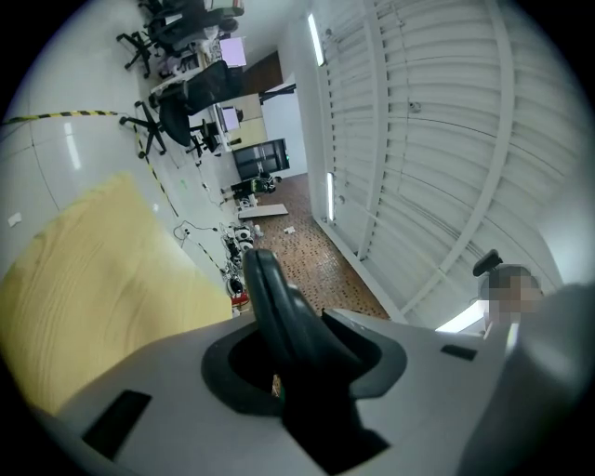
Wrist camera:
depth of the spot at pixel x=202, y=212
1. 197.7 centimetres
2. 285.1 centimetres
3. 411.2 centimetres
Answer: 1
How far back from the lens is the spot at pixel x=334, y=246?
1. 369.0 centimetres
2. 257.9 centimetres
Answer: 1
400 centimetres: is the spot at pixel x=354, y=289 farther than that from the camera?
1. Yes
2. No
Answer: 2
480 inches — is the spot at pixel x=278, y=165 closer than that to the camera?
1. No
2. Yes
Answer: 2
